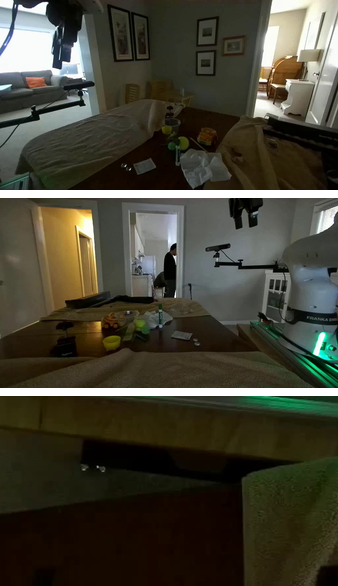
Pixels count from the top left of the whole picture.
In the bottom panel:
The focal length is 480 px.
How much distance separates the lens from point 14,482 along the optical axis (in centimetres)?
139.5

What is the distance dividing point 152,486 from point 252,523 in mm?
820

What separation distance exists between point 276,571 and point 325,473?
0.394 feet

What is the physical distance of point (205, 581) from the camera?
0.576 meters

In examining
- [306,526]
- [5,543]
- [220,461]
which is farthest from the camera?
[220,461]

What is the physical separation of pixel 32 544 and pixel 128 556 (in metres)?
0.124

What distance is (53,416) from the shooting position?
623 mm

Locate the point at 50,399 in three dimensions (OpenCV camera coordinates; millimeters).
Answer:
(-155, -121, 624)

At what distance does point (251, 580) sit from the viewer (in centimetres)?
56.5

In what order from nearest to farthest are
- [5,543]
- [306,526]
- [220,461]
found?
[306,526]
[5,543]
[220,461]

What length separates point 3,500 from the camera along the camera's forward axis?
1396 mm

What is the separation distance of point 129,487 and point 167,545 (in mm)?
803

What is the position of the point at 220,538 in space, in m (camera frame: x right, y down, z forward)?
(0.059, 0.056, 0.577)

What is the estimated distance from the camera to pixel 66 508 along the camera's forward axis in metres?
0.591

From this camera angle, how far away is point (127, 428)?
2.019ft

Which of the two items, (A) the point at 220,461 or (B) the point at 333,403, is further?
(A) the point at 220,461

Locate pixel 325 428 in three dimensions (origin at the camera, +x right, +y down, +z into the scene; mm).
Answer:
(178, -72, 599)

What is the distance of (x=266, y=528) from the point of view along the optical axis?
56.1cm

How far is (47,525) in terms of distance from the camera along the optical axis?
0.593m

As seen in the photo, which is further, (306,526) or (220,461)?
(220,461)

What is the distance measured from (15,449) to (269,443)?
0.986 meters

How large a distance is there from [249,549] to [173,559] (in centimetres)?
8.8
